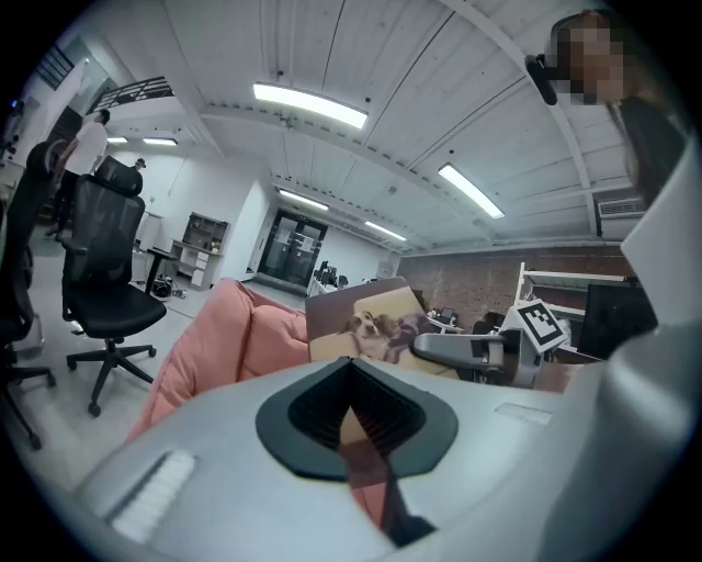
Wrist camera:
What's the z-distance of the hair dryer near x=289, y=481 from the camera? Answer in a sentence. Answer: I don't see the hair dryer anywhere in the frame.
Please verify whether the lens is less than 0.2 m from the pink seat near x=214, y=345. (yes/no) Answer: no
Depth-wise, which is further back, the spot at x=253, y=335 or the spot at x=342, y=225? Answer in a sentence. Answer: Of the two, the spot at x=253, y=335 and the spot at x=342, y=225, the farther is the spot at x=342, y=225.
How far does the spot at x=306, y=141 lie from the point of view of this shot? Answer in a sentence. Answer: The spot at x=306, y=141 sits 2.26 m from the camera.
